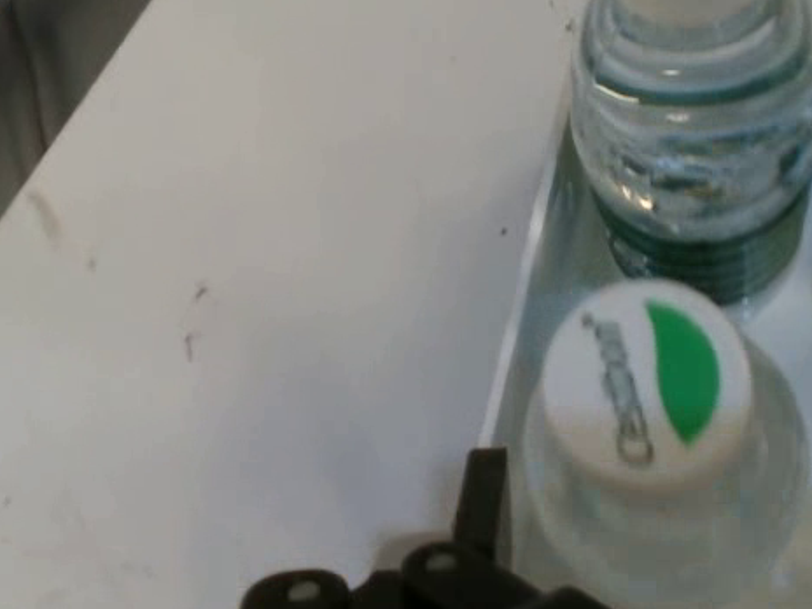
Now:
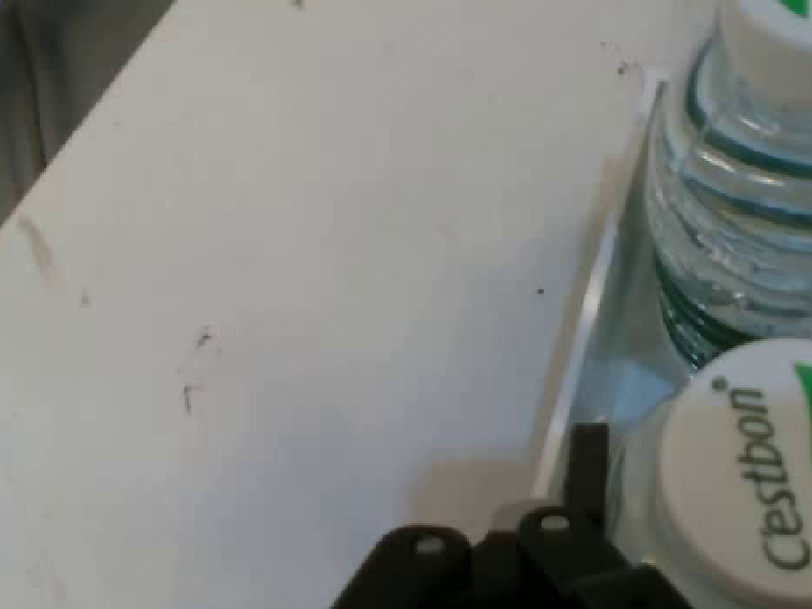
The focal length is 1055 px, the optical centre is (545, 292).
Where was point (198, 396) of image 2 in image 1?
[199, 343]
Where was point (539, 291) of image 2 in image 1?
[503, 231]
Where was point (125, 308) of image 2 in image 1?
[127, 270]
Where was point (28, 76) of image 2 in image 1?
[27, 72]
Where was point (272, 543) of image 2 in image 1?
[271, 470]
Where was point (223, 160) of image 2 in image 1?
[209, 130]
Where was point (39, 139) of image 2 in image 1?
[39, 125]
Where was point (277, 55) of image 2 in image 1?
[254, 31]
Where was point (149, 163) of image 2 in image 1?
[142, 137]
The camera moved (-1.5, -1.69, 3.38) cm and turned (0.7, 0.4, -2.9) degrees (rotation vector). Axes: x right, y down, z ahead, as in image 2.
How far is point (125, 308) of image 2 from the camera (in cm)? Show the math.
Match in image 1: (127, 270)
Lens distortion: small
Without the rotation = (127, 270) rotated by (-0.7, -0.4, 2.9) degrees = (120, 261)
Parallax in y = 261 - 308 = -47 px
Pixels from centre = 261 - 292 = -31 px
Depth = (focal length · move down - pixels from centre · move ahead) / parallax = (1055 · (-1.69) - (-31) · 3.38) / (-47) = (-1782.95 - (-104.78)) / (-47) = -1678.17 / (-47) = 35.7 cm
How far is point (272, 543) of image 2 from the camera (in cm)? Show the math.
Match in image 1: (271, 470)
Lens distortion: small
Without the rotation = (271, 470) rotated by (-0.7, -0.4, 2.9) degrees = (254, 469)
Parallax in y = 469 - 543 = -74 px
Pixels from centre = 469 - 292 = 177 px
Depth = (focal length · move down - pixels from centre · move ahead) / parallax = (1055 · (-1.69) - 177 · 3.38) / (-74) = (-1782.95 - 598.26) / (-74) = -2381.21 / (-74) = 32.2 cm
